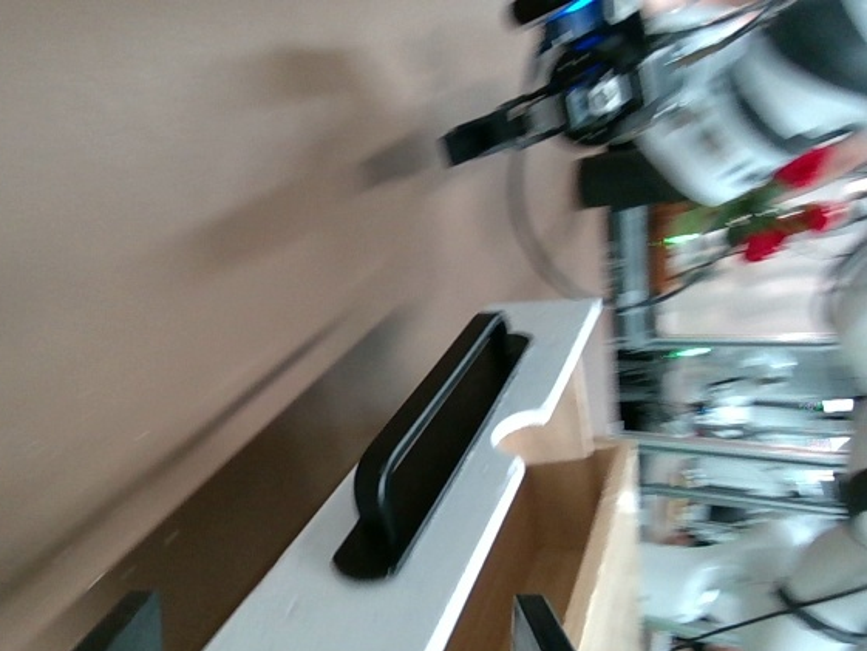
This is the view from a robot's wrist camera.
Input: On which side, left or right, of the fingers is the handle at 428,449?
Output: right
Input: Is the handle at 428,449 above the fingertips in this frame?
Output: yes
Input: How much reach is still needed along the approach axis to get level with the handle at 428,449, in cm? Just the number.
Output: 11.6
